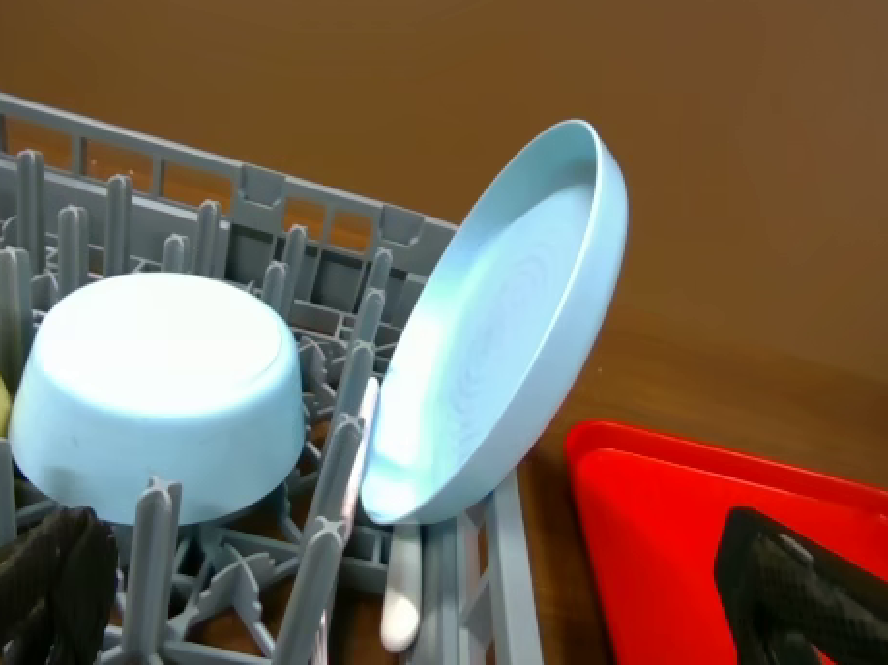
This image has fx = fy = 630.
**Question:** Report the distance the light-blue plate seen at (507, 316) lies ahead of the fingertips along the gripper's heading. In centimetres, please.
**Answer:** about 17.5 centimetres

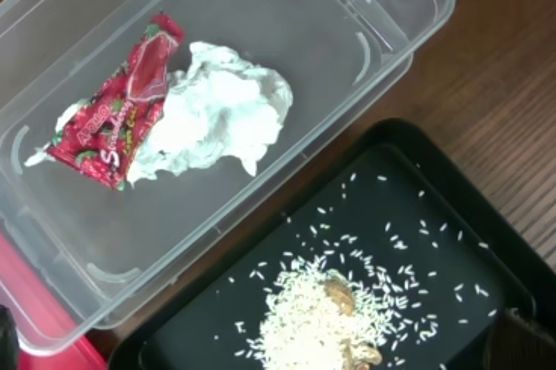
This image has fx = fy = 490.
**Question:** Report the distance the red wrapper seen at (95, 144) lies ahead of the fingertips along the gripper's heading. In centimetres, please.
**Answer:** about 23.2 centimetres

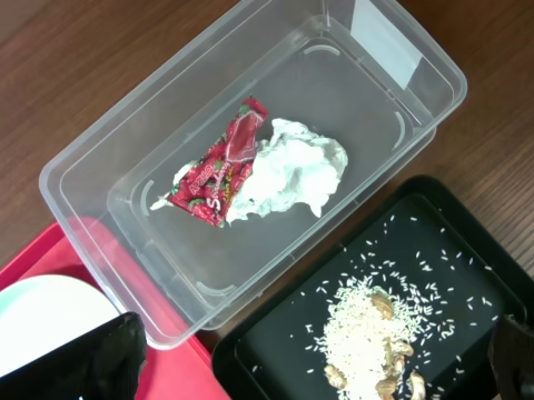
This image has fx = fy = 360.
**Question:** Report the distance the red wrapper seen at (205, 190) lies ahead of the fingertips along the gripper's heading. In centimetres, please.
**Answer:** about 23.6 centimetres

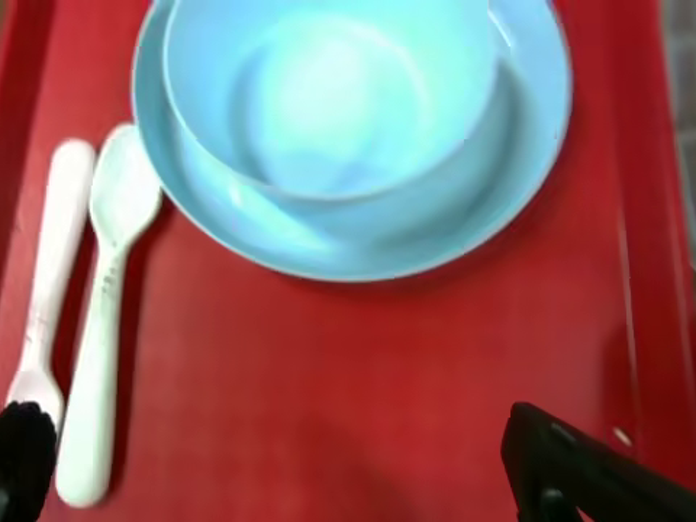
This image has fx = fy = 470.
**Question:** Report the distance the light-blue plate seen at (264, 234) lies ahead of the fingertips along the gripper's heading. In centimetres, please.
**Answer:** about 11.5 centimetres

